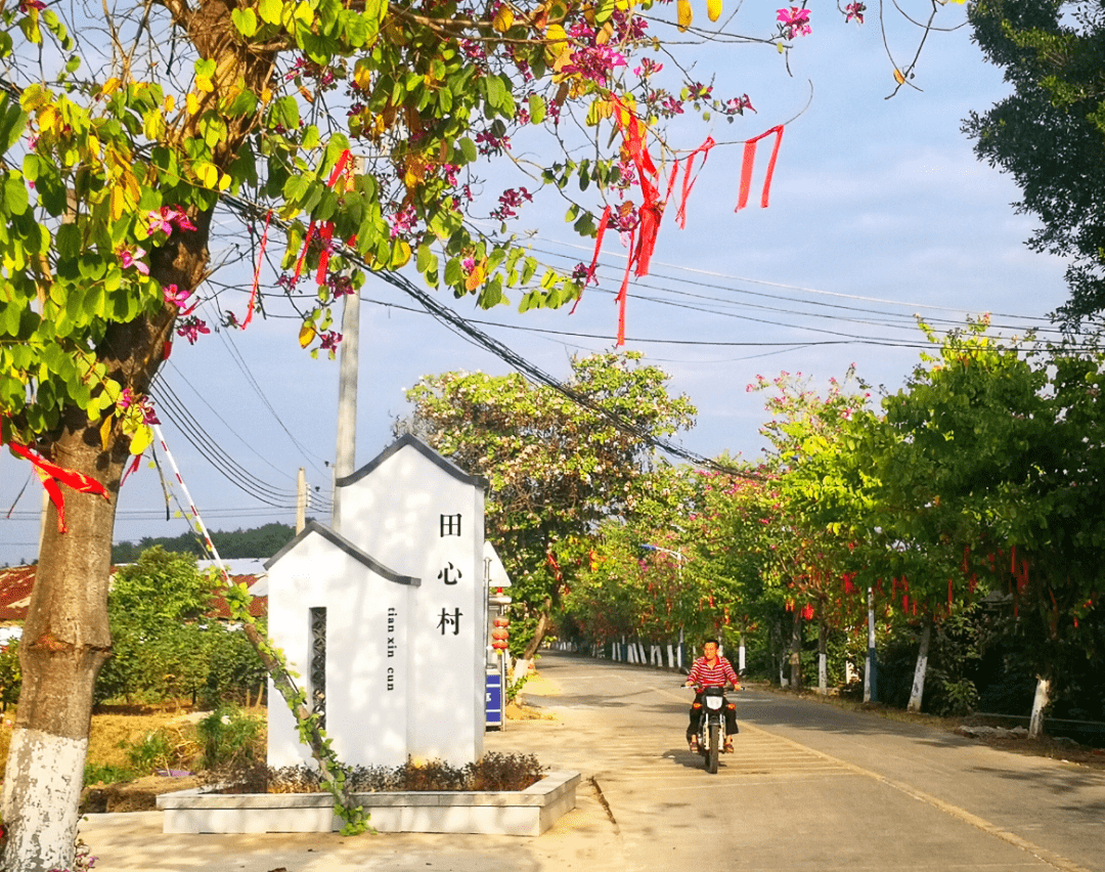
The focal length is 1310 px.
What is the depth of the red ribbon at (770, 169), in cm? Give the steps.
Edges: (778, 125), (761, 207)
True size ≈ 36.4 cm
Size in the image = √((778 - 761)² + (207 - 125)²) = 84 px
Distance = focal length · true size / size in the image = 1310 · 36.4 / 84 = 567.7 cm
